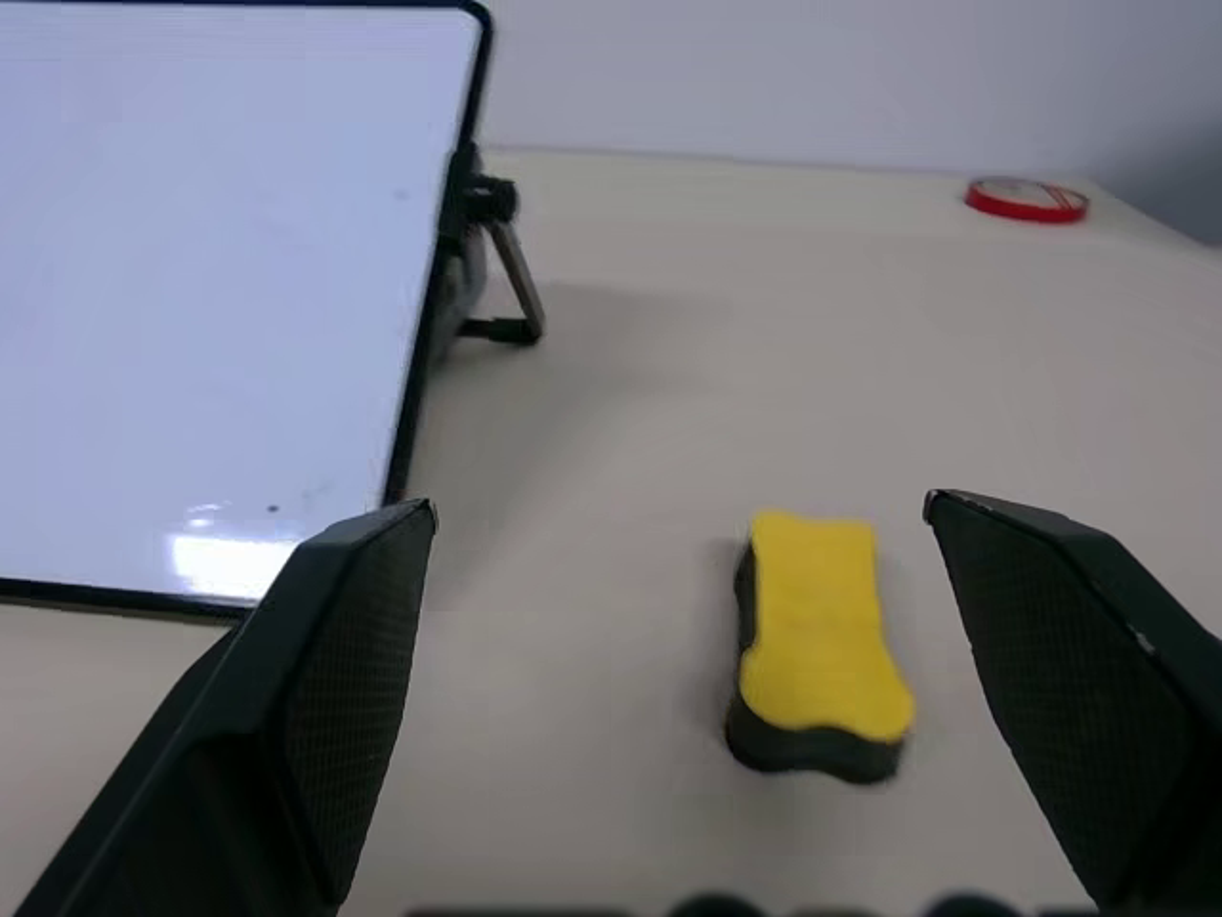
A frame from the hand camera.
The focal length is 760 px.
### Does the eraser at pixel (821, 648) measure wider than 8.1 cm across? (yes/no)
No.

